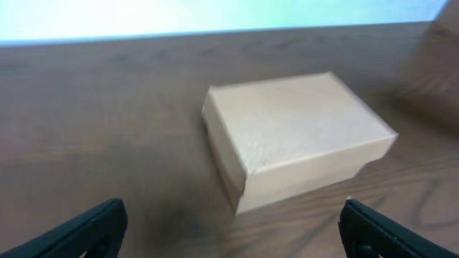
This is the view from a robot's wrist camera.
Prompt: Tell me the gap between the fingertips and the box at 297,133. (Unit: cm) Round it. Write numbers in words.
Response: eighteen centimetres

